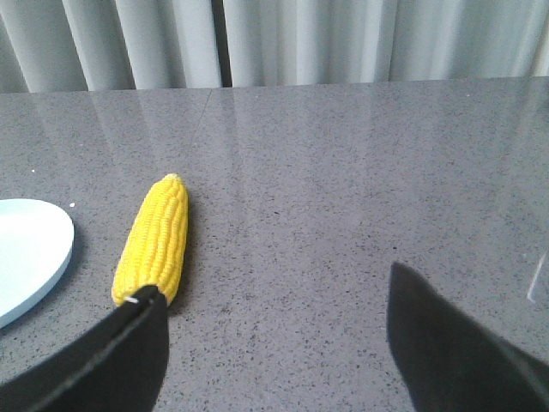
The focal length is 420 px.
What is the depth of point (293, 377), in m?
0.300
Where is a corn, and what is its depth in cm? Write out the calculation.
Location: (151, 261)
Opposite edges: (128, 235), (185, 247)
Size in the image = sqrt((185 - 128)**2 + (247 - 235)**2) = 58 px
True size ~ 4.9 cm
Depth = focal length * true size / size in the image = 420 * 4.9 / 58 = 35.5 cm
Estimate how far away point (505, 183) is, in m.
0.475
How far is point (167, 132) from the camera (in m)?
0.614
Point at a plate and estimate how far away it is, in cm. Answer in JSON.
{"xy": [37, 229], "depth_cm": 43.6}
